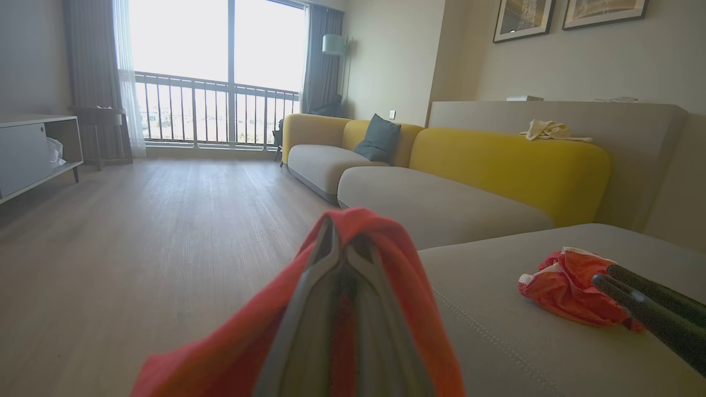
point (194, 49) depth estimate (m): 2.75
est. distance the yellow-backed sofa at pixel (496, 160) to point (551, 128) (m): 0.27
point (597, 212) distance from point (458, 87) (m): 1.34
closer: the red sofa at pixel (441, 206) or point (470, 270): No red sofa visible
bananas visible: No
